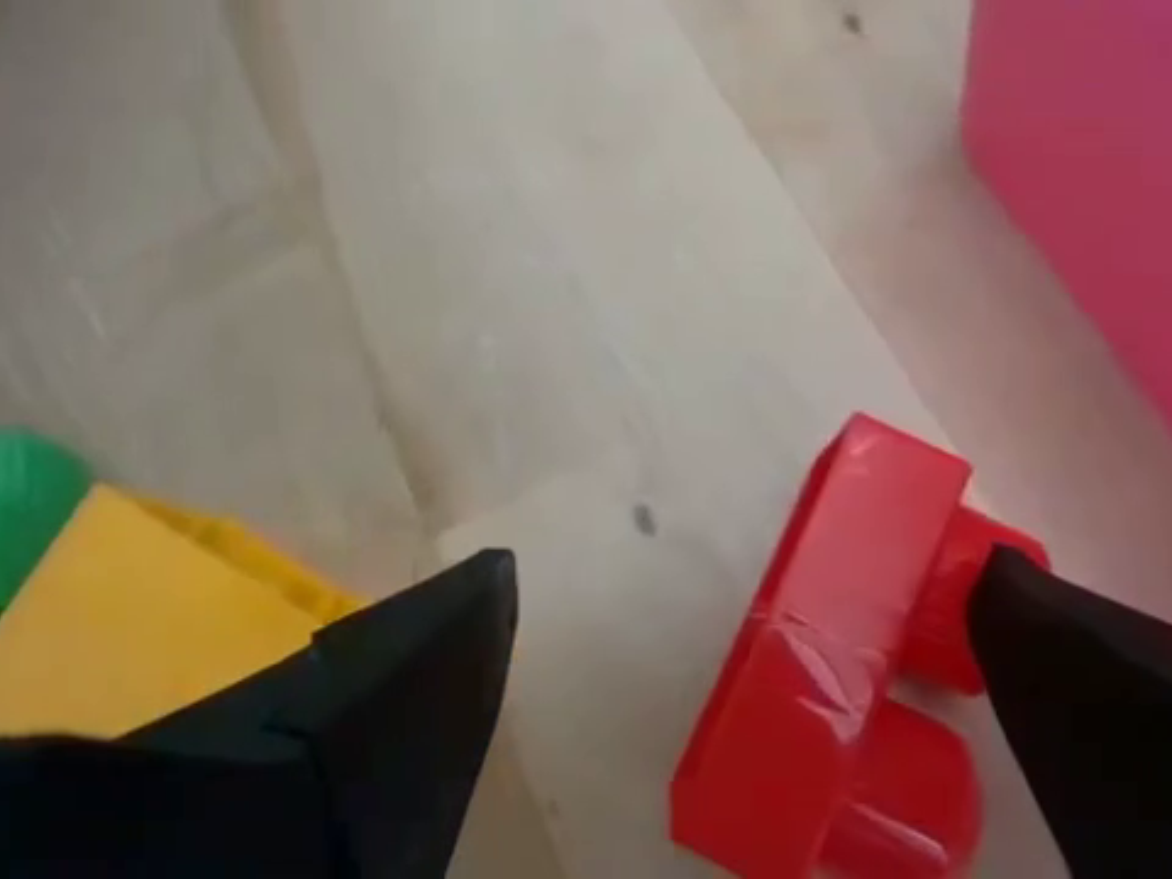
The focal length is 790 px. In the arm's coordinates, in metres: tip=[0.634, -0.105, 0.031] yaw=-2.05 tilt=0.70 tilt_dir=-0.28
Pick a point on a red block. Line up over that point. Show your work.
Red block: at (855, 648)
Spot straight below the gripper: (752, 577)
Offset right in the picture ≈ 0.013 m
Offset up in the picture ≈ -0.010 m
Picture right, in the arm's axes = (cos(yaw), sin(yaw)) = (cos(-2.05), sin(-2.05)) = (-0.461, -0.887)
Picture up, in the arm's axes = (-sin(yaw), cos(yaw)) = (0.887, -0.461)
Move = offset right × picture right + offset up × picture up = 0.013 × (-0.461, -0.887) + (-0.010) × (0.887, -0.461) = (-0.015, -0.007) m
Goal = tip + move = (0.634, -0.105) + (-0.015, -0.007) = (0.619, -0.112) m
Length of the move = √((-0.015)² + (-0.007)²) = 0.017 m
Lined up to begin with (within 0.02 m)? 0.017 < 0.02, so yes
